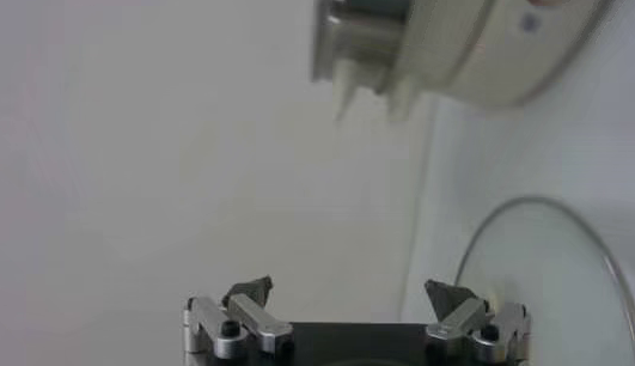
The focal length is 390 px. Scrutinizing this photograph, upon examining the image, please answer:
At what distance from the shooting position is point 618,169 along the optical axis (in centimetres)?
27.1

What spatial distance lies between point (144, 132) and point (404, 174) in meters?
0.467

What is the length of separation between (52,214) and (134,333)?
10.01 inches

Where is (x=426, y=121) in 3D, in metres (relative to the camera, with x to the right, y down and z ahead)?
(0.197, -0.111, 0.704)

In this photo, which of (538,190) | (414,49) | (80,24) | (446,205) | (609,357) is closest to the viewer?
(609,357)

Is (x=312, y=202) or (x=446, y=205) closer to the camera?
(x=446, y=205)

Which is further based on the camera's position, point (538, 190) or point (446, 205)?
point (446, 205)

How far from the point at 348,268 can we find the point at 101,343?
0.468m

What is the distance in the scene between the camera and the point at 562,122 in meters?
0.339

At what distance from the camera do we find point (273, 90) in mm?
700

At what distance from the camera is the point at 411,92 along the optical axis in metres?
0.357

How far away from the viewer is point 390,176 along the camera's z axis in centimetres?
70.8

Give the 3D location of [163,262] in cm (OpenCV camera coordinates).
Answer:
(-27.5, 14.2, 71.2)

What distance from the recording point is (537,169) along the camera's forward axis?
14.44 inches

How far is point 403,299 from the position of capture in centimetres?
70.9

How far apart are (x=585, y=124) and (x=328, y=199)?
453 millimetres

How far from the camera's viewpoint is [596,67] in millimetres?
305

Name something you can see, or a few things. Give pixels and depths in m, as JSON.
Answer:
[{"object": "cover", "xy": [571, 291], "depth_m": 0.299}]
